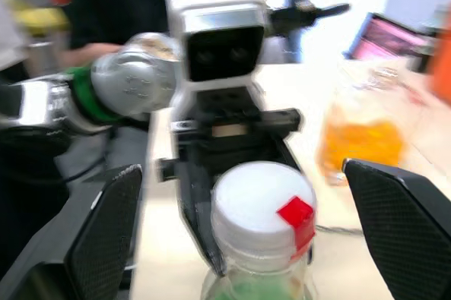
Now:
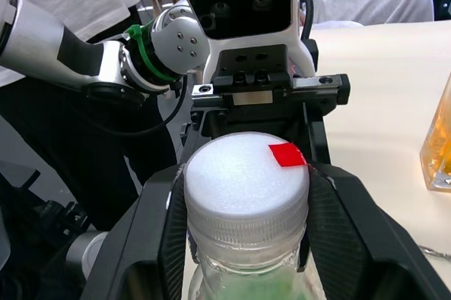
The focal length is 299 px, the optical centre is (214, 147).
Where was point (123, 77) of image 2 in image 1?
[55, 119]
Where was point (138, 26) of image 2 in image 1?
[78, 69]
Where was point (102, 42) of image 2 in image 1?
[20, 84]
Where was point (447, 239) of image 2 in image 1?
[351, 220]
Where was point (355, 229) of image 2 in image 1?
on the gripper
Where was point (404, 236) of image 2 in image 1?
on the gripper
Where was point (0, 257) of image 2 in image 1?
out of view
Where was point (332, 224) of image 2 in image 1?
on the gripper
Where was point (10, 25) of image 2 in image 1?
out of view
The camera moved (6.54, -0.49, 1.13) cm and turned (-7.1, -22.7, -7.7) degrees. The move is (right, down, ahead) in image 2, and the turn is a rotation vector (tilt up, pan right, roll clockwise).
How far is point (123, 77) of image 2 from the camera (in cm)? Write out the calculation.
Same point in image 1: (55, 119)
Lens distortion: small
Without the rotation = (55, 119) rotated by (7.1, 22.7, 7.7) degrees = (191, 74)
Parallax in x = 191 - 123 = 68 px
Pixels from centre = 191 - 214 = -23 px
Depth = (focal length * move right - pixels from centre * move ahead) / parallax = (299 * 6.54 - (-23) * 1.13) / 68 = (1955.46 - (-25.99)) / 68 = 1981.45 / 68 = 29.1 cm
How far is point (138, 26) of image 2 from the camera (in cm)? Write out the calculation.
Same point in image 1: (78, 69)
Lens distortion: small
Without the rotation = (78, 69) rotated by (7.1, 22.7, 7.7) degrees = (215, 27)
Parallax in x = 215 - 138 = 77 px
Pixels from centre = 215 - 214 = 1 px
Depth = (focal length * move right - pixels from centre * move ahead) / parallax = (299 * 6.54 - 1 * 1.13) / 77 = (1955.46 - 1.13) / 77 = 1954.33 / 77 = 25.4 cm
